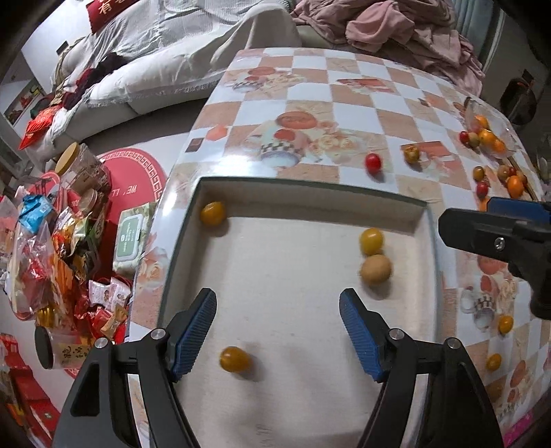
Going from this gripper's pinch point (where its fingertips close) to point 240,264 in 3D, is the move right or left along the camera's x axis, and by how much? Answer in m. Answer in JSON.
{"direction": "left", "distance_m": 0.031}

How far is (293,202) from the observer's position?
0.19m

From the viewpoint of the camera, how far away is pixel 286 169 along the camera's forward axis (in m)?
0.22

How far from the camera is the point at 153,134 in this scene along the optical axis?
1081 millimetres

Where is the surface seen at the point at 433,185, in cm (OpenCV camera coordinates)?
(18.6, -6.0, 19.9)

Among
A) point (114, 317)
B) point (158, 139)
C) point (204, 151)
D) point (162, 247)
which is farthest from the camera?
point (158, 139)

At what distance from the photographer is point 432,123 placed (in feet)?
0.79

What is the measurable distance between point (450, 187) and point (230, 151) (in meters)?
0.28

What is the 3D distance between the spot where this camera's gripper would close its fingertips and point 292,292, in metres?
0.04

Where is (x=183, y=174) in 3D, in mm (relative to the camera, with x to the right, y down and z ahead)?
(-112, -72, 227)

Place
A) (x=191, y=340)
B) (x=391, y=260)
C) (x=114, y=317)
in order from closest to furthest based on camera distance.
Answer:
(x=191, y=340) < (x=391, y=260) < (x=114, y=317)

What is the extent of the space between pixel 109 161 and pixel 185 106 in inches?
33.27

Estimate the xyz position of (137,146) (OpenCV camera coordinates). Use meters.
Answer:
(-0.898, -0.571, 1.063)

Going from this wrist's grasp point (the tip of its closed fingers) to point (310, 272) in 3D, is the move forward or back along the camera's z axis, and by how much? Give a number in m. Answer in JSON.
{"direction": "forward", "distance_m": 0.042}

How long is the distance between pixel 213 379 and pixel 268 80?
41.3cm

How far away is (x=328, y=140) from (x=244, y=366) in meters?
0.24

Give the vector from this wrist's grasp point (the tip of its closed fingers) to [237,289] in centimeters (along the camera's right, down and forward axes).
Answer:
(-3.3, 1.0, 4.0)

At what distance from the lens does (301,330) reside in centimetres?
15.4

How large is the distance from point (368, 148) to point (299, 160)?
0.09 m

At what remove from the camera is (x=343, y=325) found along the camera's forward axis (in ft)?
0.50

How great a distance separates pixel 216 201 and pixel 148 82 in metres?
1.13

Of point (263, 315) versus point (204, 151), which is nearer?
point (263, 315)

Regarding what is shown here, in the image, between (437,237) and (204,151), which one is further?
(204,151)

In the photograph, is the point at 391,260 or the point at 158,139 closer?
the point at 391,260

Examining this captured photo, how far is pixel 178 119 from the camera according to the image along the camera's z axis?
1.09 m

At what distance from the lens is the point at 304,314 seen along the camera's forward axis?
6.27 inches

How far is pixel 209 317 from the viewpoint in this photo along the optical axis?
103 millimetres
